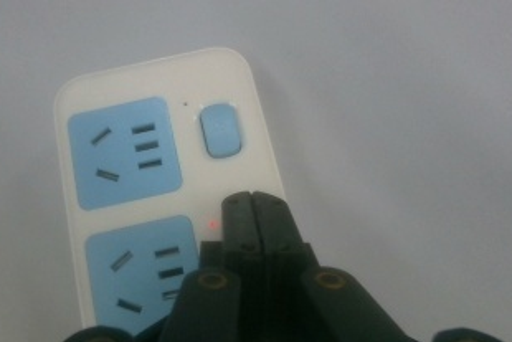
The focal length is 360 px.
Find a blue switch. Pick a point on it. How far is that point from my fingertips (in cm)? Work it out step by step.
Where the fingertips would meet: pixel (247, 219), depth ≈ 11.2 cm
Blue switch: pixel (220, 129), depth ≈ 11.7 cm
Forward = object depth - fingertip depth = 11.7 - 11.2 = 0.5 cm
Right of the fingertips ≈ -0.8 cm
Down from the fingertips ≈ -2.9 cm
Distance = sqrt(forward^2 + right^2 + down^2) = sqrt(0.5^2 + (-0.8)^2 + (-2.9)^2) = 3.0 cm
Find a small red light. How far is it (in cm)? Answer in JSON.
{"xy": [212, 223], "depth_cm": 11.2}
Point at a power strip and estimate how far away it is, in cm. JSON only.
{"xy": [142, 156], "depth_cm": 11.8}
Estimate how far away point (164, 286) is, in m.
0.11
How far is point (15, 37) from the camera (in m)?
0.16
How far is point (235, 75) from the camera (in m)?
0.12
